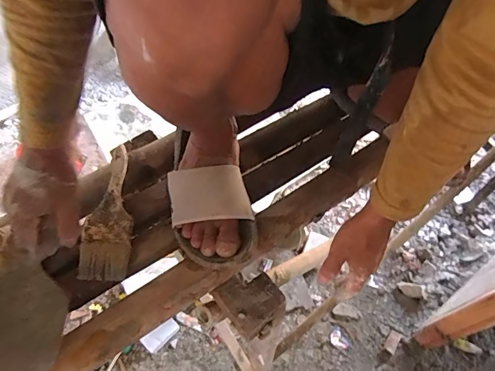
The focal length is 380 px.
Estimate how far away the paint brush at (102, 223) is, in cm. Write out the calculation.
Edges: (119, 145), (108, 281)
Real size across the line of sight ≈ 19.1 cm
Apparent size = √((119 − 108)² + (281 − 145)²) = 136 px
Distance = focal length × real size / apparent size = 380 × 19.1 / 136 = 53.4 cm
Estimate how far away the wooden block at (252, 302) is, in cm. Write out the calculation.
Edges: (222, 284), (265, 335)
Real size across the line of sight ≈ 9.6 cm
Apparent size = √((265 − 222)² + (335 − 284)²) = 67 px
Distance = focal length × real size / apparent size = 380 × 9.6 / 67 = 54.4 cm
